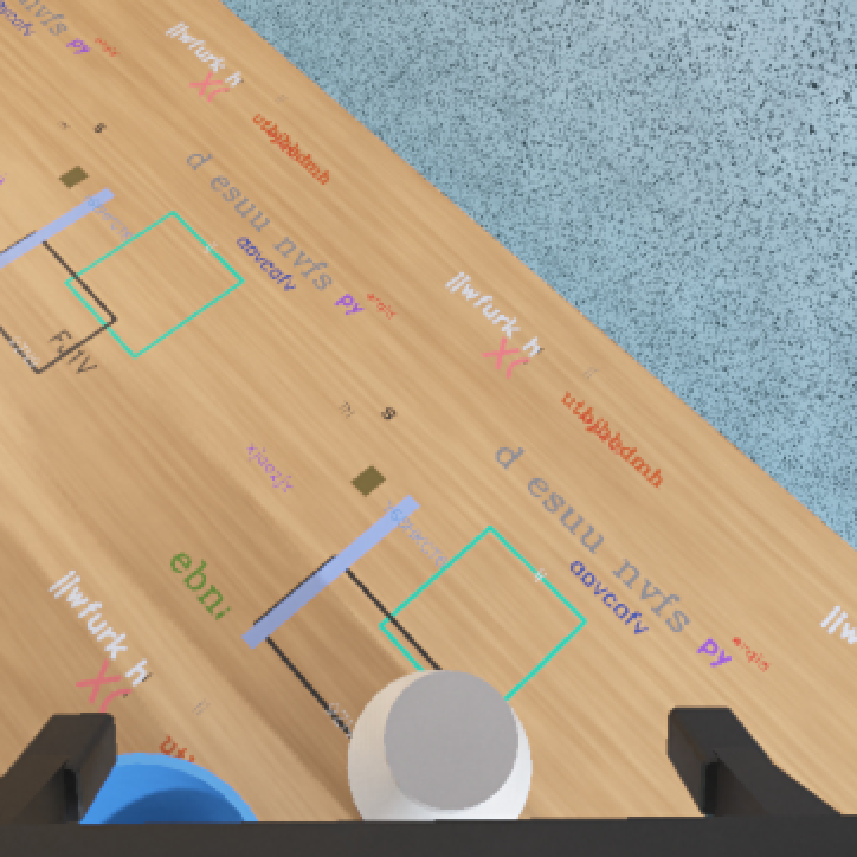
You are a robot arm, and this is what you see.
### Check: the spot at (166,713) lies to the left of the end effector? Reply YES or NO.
YES

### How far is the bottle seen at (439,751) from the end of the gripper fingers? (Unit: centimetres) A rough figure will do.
6cm

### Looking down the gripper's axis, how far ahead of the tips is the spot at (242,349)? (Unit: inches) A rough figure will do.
12in

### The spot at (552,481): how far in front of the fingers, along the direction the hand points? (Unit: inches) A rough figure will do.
10in

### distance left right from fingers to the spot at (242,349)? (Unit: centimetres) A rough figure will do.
Left by 7cm

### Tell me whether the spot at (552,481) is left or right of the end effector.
Right

